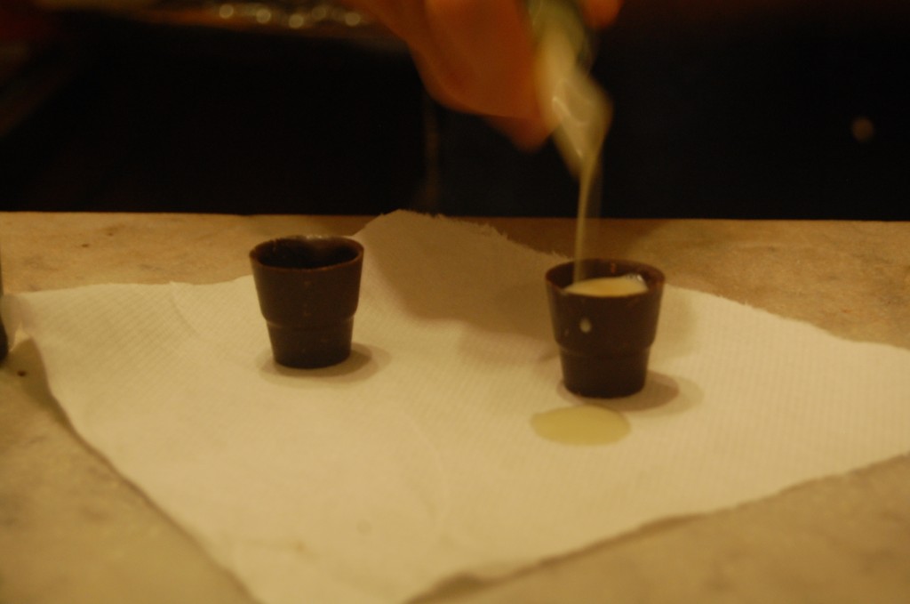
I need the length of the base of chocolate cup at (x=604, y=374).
~2.2 cm
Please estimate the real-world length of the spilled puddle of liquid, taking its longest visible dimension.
~2.5 cm
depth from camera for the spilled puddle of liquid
~36.6 cm
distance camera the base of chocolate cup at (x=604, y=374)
~37.9 cm
